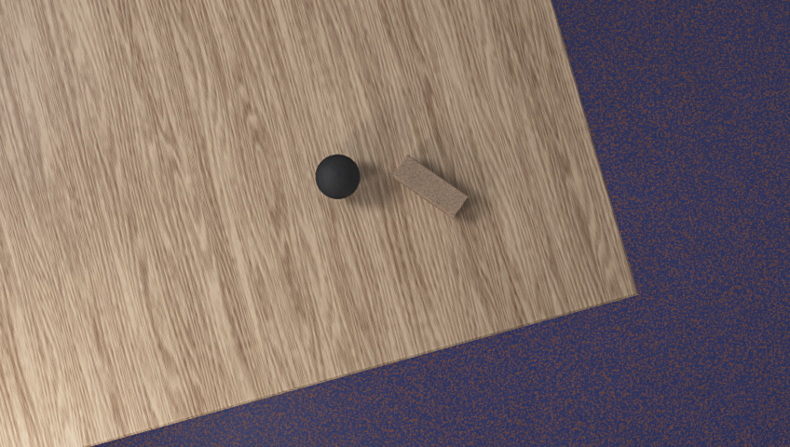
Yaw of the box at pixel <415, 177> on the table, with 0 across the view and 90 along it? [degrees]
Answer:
35°.
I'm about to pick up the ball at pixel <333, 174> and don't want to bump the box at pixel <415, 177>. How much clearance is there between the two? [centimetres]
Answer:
3 cm.
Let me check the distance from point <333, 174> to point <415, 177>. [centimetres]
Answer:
8 cm.
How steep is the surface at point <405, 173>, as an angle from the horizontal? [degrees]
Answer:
0°.
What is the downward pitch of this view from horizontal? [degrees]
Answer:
85°.
